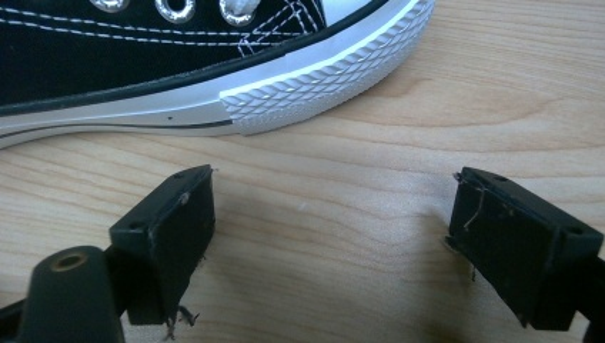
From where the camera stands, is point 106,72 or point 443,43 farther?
point 443,43

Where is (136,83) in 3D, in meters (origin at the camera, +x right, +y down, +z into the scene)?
(-0.049, -0.026, 0.091)

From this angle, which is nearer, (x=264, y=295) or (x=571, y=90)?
(x=264, y=295)

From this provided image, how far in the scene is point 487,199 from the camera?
76 mm

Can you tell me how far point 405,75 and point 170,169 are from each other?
0.10 meters

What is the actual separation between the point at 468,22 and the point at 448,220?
0.11m

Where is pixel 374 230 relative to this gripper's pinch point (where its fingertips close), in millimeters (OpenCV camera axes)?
(15, 13, -9)

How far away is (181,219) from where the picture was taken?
7.0 centimetres

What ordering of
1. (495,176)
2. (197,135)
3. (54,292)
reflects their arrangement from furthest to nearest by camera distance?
(197,135), (495,176), (54,292)

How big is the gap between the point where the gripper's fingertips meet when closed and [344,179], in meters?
0.007

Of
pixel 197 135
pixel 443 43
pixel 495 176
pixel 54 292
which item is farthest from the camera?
pixel 443 43

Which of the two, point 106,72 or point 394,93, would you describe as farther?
point 394,93

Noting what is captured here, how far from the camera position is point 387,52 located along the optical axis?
0.10 metres

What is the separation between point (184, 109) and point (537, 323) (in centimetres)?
10.6

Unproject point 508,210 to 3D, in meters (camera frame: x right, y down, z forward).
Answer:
(0.047, 0.009, 0.070)

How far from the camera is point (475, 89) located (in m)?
0.13

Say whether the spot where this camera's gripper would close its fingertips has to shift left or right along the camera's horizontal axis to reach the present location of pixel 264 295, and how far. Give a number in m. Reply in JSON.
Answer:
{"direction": "left", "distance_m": 0.020}

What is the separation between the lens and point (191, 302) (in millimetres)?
93

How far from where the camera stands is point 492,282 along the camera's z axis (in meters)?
0.07

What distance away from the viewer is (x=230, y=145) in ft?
0.39

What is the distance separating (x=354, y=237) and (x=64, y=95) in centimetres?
9.9

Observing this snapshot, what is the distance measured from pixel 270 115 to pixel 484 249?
7.4 centimetres

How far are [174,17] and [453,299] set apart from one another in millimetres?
117

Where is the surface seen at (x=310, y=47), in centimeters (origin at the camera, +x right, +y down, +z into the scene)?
(0.2, -3.6, 9.0)

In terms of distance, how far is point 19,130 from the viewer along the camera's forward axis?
0.10 meters

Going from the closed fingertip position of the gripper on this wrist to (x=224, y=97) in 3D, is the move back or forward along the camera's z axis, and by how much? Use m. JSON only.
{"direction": "back", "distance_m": 0.019}

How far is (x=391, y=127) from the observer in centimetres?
12.3
